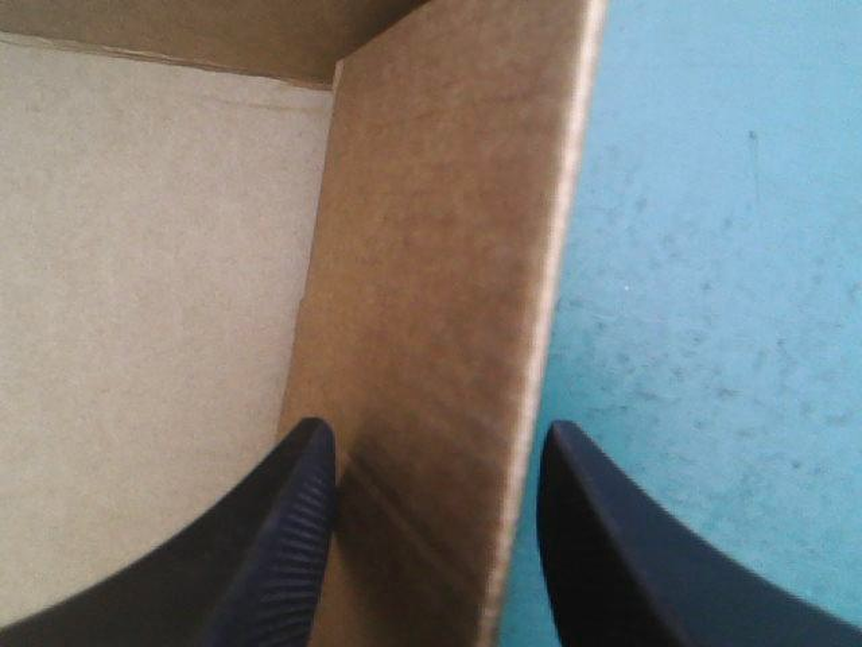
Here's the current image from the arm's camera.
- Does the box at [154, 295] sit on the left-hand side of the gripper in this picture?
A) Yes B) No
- A)
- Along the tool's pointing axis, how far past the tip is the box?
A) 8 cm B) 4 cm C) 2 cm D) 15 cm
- A)
